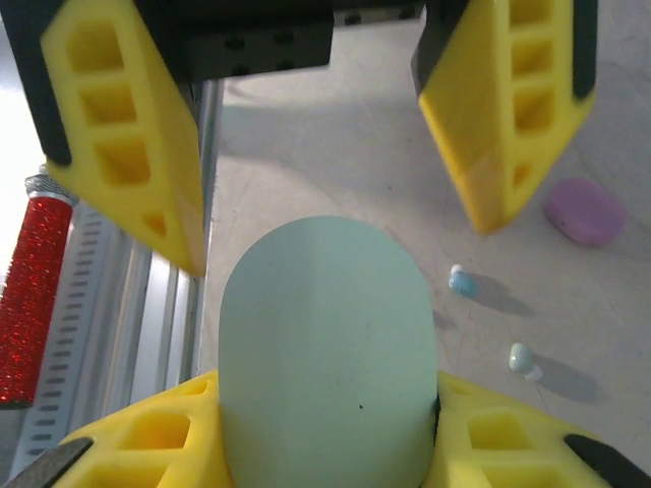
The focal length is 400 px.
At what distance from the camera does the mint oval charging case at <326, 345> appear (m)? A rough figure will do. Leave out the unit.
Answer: 0.07
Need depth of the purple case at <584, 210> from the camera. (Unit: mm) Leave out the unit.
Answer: 316
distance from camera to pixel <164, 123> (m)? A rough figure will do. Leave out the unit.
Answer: 0.09
